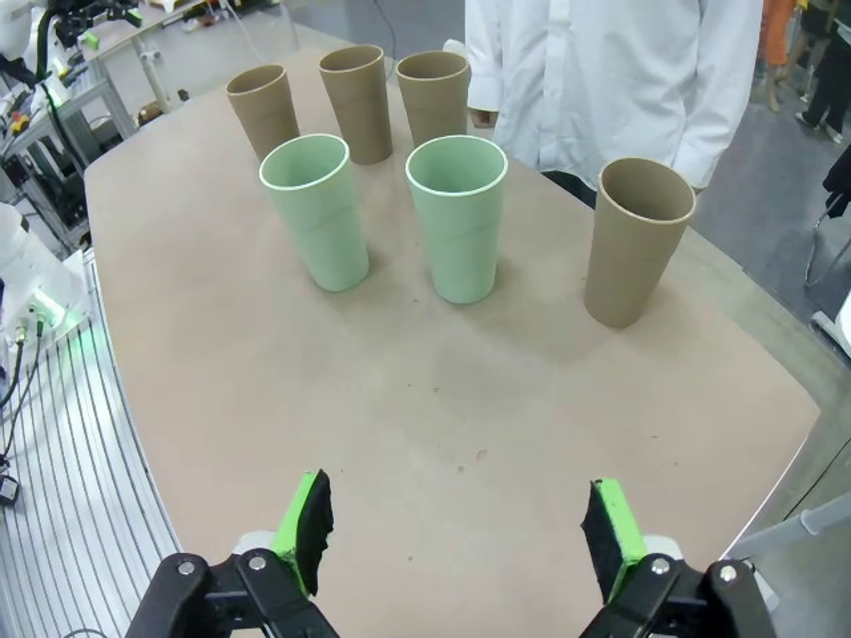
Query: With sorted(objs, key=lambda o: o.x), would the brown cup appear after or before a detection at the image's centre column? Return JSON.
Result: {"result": "after"}
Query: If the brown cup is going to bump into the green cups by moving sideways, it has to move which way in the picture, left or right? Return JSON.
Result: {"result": "left"}
